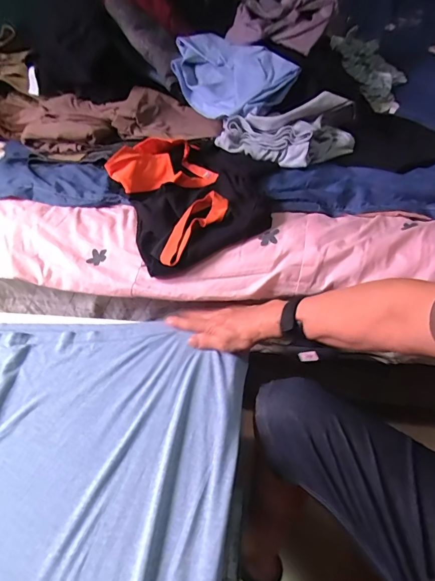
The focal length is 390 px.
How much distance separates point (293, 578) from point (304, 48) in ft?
3.62

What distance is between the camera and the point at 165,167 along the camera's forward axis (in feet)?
2.27

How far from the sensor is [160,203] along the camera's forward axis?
0.66 meters

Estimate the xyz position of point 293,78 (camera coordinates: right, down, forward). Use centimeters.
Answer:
(15.8, -44.0, 80.2)

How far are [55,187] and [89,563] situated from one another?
0.59 metres

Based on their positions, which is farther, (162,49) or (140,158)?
(162,49)

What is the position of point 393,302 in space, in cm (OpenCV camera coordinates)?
(17.9, 1.3, 39.4)

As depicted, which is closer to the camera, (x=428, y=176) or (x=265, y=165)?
(x=428, y=176)

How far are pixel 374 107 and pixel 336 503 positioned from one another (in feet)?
2.69

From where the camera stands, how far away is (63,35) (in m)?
0.85

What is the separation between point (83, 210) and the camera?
0.69 metres

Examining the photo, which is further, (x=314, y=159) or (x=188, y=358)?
(x=314, y=159)

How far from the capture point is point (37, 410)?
1.788 ft

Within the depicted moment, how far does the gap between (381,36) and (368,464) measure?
4.411ft

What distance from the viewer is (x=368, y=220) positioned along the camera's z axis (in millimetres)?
624

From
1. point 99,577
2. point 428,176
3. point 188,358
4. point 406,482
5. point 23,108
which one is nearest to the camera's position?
point 99,577

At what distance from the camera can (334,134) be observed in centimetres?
76.1

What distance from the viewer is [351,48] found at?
962 millimetres

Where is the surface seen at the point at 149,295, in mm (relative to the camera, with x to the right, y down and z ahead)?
(-108, 8, 612)

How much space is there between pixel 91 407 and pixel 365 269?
44.0 centimetres

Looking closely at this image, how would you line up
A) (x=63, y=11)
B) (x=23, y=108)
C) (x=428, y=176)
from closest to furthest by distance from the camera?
(x=428, y=176) → (x=63, y=11) → (x=23, y=108)

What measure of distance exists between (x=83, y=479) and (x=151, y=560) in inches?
5.07

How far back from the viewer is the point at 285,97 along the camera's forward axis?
2.613 feet
